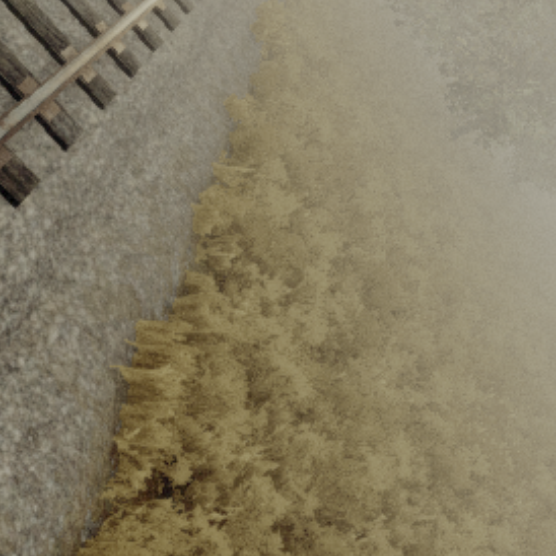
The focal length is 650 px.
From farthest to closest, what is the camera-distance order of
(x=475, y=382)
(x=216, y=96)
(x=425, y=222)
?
(x=425, y=222)
(x=475, y=382)
(x=216, y=96)

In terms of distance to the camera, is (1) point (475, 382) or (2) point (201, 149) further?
(1) point (475, 382)

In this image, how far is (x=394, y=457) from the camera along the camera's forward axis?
8266 mm

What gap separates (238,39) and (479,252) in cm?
953

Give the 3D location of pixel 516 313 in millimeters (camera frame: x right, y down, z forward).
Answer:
(5788, 774, 18513)

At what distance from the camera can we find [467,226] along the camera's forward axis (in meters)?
19.0

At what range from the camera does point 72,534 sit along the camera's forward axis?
397 cm

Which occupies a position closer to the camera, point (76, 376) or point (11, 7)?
point (76, 376)

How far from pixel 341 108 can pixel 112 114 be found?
9.16 meters

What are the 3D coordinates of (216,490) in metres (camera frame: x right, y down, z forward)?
(-0.59, 1.83, 5.91)

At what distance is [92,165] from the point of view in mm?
5477

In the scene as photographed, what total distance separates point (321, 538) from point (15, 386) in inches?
127

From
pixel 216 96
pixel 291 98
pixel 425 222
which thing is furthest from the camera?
pixel 425 222

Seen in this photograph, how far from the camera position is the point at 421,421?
985 cm

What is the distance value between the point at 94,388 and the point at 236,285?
306 cm

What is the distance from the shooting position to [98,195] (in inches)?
217

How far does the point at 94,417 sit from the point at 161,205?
2.60 meters

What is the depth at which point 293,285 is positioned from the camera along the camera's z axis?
906 centimetres

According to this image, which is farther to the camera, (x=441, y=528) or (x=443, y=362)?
(x=443, y=362)

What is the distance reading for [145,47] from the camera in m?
7.52

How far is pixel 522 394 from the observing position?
14345mm

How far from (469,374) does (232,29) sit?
7204 millimetres

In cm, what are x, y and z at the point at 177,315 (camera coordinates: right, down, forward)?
(-96, 34, 606)
